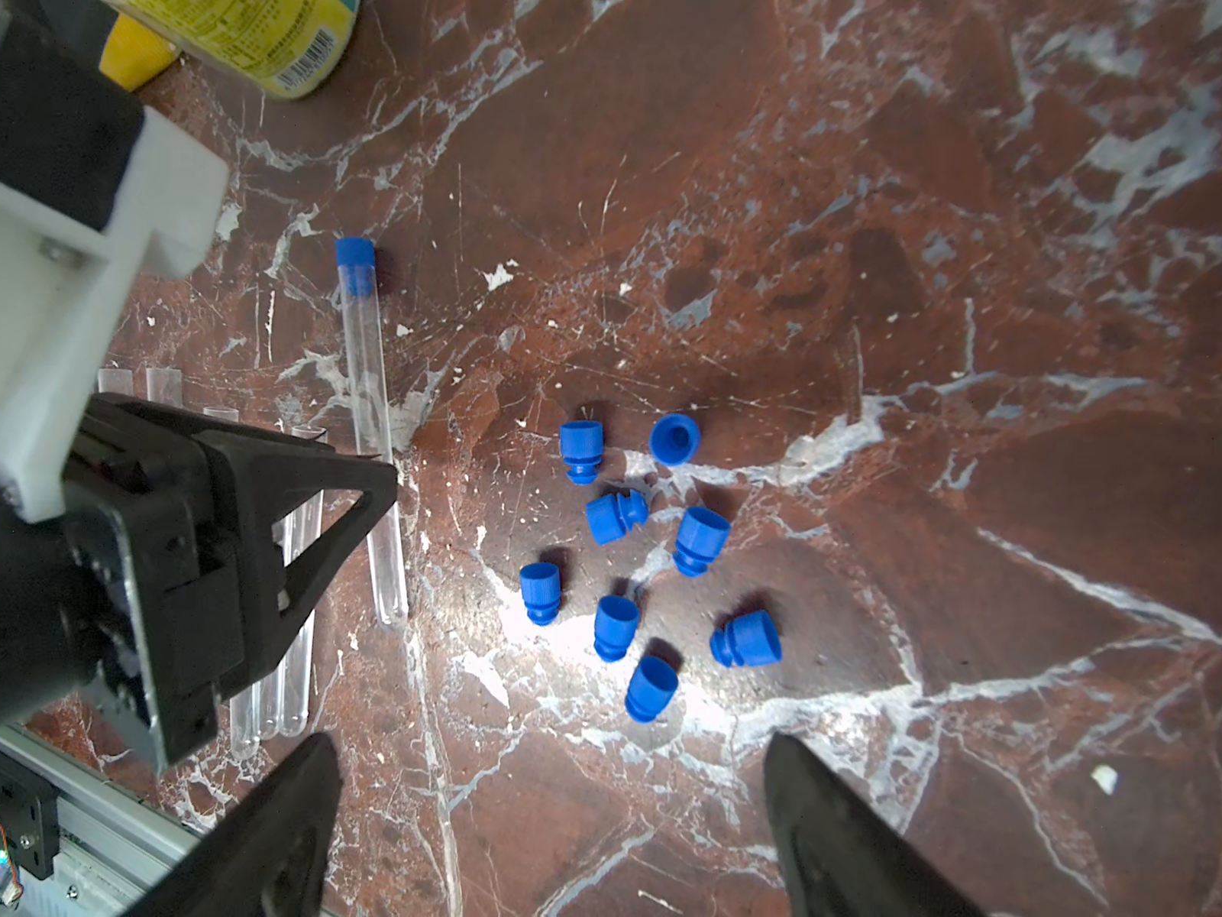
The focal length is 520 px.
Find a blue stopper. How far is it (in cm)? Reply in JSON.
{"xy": [744, 644], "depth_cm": 16.9}
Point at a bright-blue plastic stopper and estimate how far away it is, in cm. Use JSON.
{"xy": [622, 510], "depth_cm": 18.2}
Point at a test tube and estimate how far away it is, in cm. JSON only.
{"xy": [357, 253], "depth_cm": 21.6}
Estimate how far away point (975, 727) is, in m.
0.159
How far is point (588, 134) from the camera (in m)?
0.186
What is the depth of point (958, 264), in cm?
15.0
